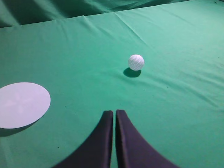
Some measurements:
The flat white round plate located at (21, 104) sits 0.354 metres from the camera.
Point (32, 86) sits 0.390 metres from the camera.
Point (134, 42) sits 0.548 metres from the camera.
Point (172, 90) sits 0.392 metres from the camera.
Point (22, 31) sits 0.602 metres from the camera.
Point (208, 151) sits 0.291 metres from the camera.
